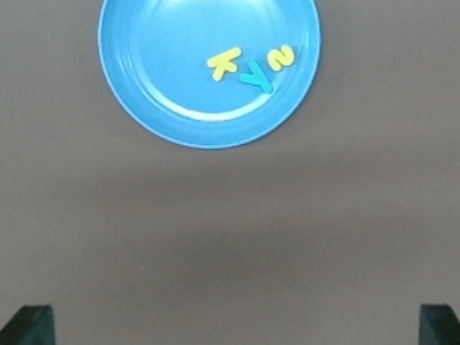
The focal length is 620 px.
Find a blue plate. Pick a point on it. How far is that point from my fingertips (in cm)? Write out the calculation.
Where the fingertips would meet: at (239, 319), depth ≈ 16.4 cm
Blue plate: at (211, 18), depth ≈ 57.1 cm
Forward = object depth - fingertip depth = 57.1 - 16.4 = 40.7 cm
Right of the fingertips ≈ -5.1 cm
Down from the fingertips ≈ -12.4 cm
Straight-line distance = √(forward² + right² + down²) = √(40.7² + (-5.1)² + (-12.4)²) = 42.9 cm
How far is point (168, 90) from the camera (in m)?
0.574
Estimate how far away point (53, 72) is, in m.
0.575
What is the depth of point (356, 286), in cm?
60.9
